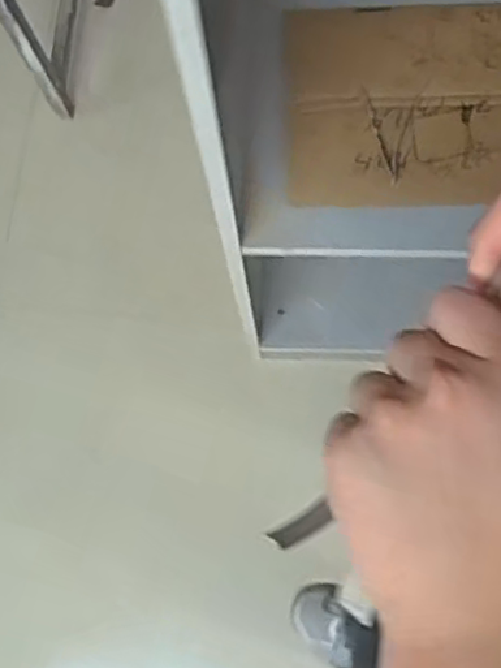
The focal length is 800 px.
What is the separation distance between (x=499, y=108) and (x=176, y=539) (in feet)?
3.316

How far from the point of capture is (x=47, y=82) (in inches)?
57.85

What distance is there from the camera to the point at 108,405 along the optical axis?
61.74 inches

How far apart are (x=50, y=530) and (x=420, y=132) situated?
3.401 ft

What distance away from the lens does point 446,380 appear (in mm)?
269

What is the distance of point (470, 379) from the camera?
0.271 m

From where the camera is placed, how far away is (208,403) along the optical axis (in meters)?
1.570

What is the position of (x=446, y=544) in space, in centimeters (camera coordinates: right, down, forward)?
(6.1, 6.4, 26.0)

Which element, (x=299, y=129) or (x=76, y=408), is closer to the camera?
(x=299, y=129)

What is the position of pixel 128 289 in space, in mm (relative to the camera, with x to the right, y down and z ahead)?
(-237, -88, 1552)

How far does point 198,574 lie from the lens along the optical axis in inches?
60.27

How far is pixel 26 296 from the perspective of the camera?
1.538 m

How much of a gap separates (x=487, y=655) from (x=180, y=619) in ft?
4.365

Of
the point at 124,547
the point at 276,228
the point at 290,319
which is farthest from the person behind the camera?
the point at 124,547

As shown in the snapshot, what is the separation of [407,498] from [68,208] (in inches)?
55.12

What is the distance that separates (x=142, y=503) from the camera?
5.106ft

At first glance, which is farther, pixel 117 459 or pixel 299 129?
pixel 117 459

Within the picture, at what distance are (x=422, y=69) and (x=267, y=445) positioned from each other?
0.860 meters

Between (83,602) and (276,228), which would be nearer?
(276,228)

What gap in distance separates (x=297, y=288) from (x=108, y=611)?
2.205ft

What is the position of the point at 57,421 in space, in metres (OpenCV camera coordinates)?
(-0.368, 0.162, 1.560)

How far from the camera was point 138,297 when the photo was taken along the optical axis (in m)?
1.552

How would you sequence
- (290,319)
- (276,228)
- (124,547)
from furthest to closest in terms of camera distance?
(124,547) → (290,319) → (276,228)
